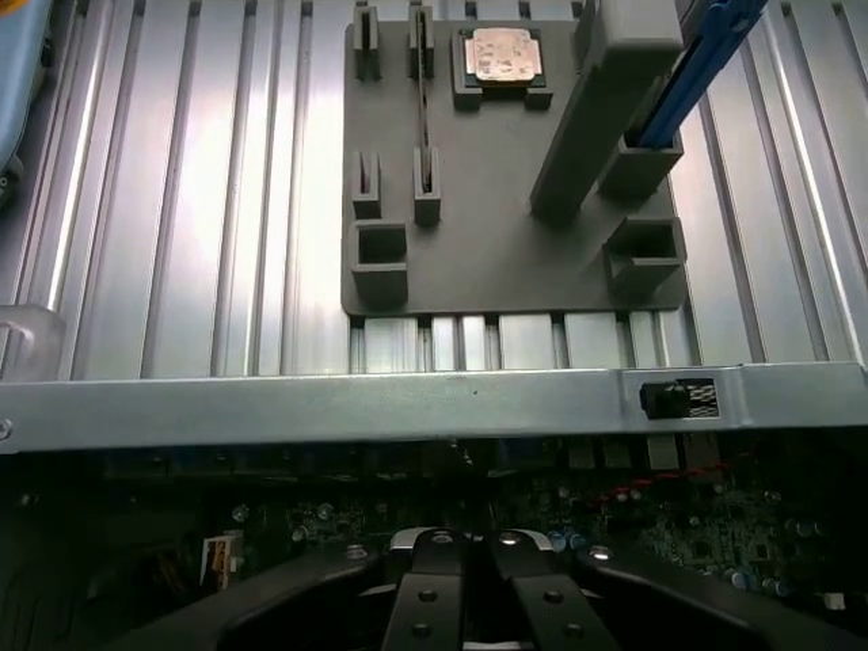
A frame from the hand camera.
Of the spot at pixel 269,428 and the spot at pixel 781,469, the spot at pixel 781,469 is lower.
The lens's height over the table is 30.0cm.
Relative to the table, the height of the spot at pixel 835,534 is 2.0cm.
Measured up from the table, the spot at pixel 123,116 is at 0.0cm.
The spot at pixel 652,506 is 2.0cm above the table.
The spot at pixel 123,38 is 0.0cm above the table.
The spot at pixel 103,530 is 10.7cm above the table.
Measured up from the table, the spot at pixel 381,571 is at 18.8cm.
